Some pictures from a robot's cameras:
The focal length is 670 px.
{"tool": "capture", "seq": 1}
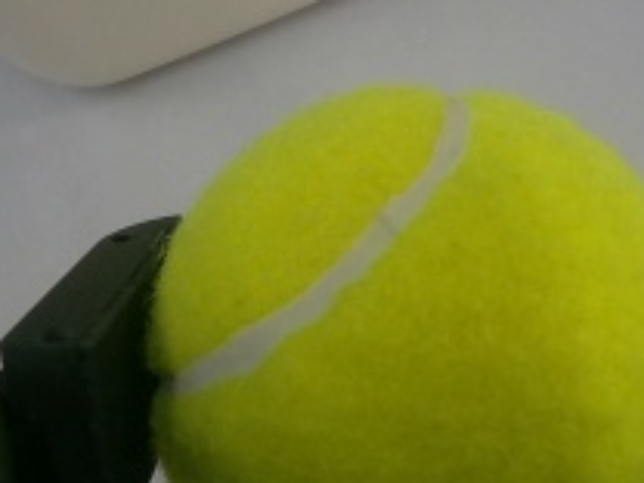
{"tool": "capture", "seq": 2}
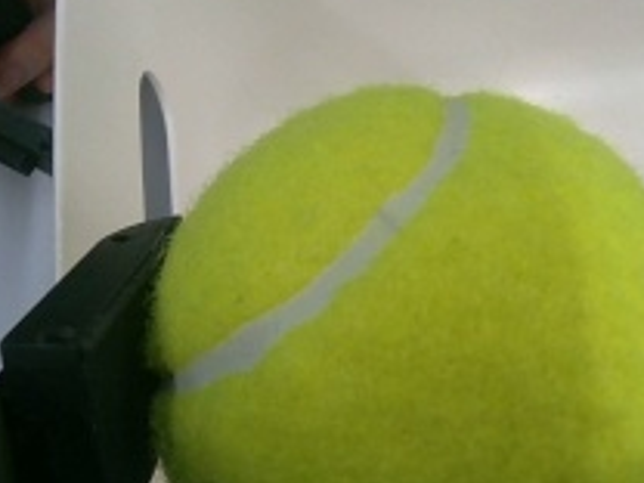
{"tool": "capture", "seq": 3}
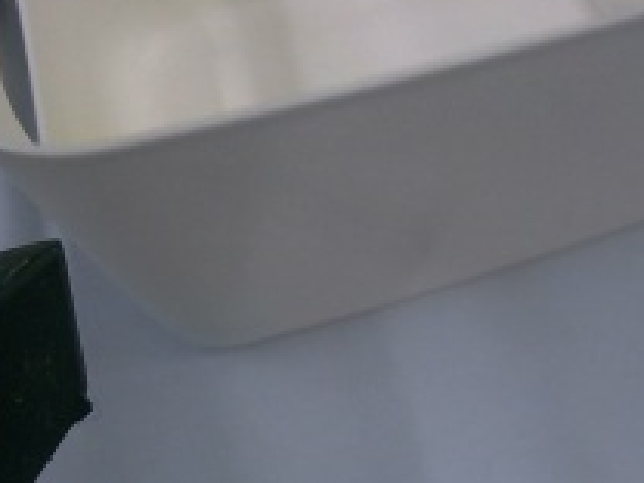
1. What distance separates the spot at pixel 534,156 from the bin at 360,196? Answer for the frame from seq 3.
Estimated: 4.8 centimeters.
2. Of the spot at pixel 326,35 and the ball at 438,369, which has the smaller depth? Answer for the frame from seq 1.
It looks like the ball at 438,369 is nearer.
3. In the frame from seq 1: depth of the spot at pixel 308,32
Close to 21.2 centimeters.
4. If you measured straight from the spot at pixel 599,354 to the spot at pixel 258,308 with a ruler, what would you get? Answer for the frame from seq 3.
It's about 12.9 centimeters.
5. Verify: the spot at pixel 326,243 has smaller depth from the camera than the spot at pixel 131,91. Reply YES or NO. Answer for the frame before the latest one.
YES
